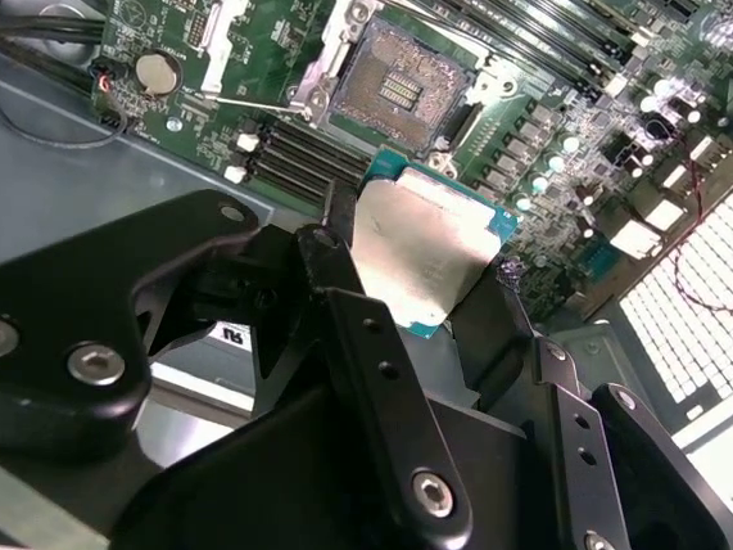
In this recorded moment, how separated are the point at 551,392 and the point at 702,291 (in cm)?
19.0

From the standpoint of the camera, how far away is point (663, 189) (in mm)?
266

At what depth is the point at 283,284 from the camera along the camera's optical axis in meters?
0.107

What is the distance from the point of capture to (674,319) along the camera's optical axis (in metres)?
0.246

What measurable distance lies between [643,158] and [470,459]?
0.795 ft

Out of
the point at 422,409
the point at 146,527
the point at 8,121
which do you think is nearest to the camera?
the point at 146,527

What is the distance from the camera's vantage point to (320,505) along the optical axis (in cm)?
6.4

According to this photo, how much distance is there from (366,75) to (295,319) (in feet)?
0.620

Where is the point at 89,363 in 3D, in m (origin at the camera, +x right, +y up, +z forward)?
(-0.033, -0.011, 0.061)

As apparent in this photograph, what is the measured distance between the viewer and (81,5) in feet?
0.855

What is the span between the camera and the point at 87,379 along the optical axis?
5.9cm

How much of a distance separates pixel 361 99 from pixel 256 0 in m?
0.067

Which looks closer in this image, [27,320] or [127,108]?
[27,320]

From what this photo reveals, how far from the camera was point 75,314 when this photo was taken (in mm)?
66

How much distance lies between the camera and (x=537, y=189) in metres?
0.279

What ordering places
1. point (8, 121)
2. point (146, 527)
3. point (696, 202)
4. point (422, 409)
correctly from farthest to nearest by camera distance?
point (696, 202), point (8, 121), point (422, 409), point (146, 527)

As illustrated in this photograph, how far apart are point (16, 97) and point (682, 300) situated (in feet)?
1.146

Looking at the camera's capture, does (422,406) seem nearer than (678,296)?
Yes

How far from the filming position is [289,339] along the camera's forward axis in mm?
102

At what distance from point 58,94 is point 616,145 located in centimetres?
30.5

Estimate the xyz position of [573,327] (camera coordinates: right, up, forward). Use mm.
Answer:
(127, -32, 309)

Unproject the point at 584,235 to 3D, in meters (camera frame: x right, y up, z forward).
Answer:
(0.127, 0.023, 0.291)
